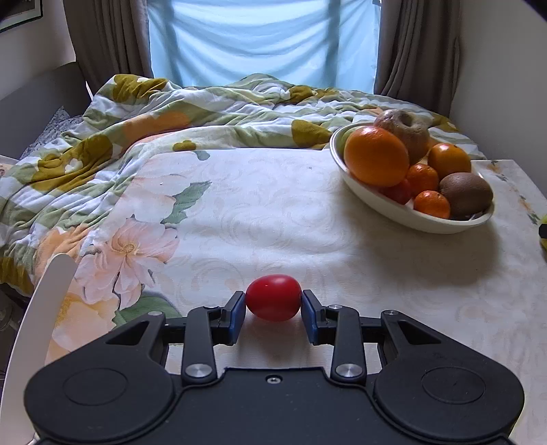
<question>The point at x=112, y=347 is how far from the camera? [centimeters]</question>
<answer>6.3cm</answer>
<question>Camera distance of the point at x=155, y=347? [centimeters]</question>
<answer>7.3cm</answer>
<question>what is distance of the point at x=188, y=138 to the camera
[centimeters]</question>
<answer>63.5cm</answer>
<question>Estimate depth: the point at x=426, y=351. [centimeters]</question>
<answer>6.3cm</answer>
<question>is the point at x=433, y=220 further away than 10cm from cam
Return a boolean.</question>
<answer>true</answer>
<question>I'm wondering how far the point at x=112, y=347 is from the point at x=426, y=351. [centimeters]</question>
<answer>9.7cm</answer>
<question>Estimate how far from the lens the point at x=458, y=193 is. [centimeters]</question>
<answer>19.2cm</answer>
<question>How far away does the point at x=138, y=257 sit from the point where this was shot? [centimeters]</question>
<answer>19.5cm</answer>
